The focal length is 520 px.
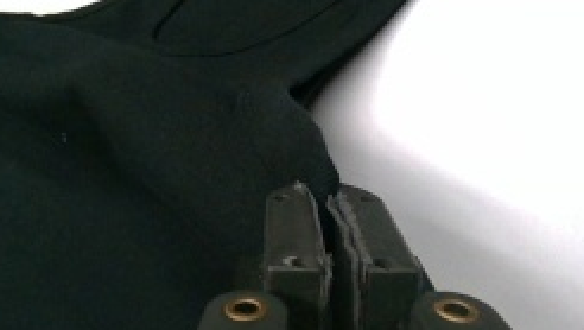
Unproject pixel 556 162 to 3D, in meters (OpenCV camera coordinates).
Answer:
(0.090, -0.001, 0.179)

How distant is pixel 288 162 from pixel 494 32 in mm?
118

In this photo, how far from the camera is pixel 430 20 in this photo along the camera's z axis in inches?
9.69

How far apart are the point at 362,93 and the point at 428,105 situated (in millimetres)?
31

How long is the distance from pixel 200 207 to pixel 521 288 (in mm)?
109

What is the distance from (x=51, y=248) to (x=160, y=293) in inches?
2.90

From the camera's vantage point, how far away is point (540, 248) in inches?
6.43

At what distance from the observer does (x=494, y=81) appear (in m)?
0.210

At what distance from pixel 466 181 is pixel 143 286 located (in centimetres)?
12.6

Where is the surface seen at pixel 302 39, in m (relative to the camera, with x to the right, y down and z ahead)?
(0.005, -0.060, 0.250)

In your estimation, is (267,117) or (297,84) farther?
(297,84)

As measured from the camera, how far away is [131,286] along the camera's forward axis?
197mm

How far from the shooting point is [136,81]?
0.748 feet

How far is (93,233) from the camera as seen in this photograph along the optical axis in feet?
0.729

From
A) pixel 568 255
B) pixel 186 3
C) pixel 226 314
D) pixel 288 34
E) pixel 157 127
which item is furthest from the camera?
pixel 186 3

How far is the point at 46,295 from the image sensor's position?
8.37 inches

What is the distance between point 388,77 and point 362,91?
0.013 m

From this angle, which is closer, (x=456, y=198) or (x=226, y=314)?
(x=226, y=314)

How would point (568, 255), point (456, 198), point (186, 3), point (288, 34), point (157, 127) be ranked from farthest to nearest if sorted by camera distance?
point (186, 3) > point (288, 34) > point (157, 127) > point (456, 198) > point (568, 255)

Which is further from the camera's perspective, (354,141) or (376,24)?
(376,24)

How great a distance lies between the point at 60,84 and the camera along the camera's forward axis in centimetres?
24.3

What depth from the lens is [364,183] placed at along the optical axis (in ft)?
0.661

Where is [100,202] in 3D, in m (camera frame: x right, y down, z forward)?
(-0.088, 0.017, 0.231)
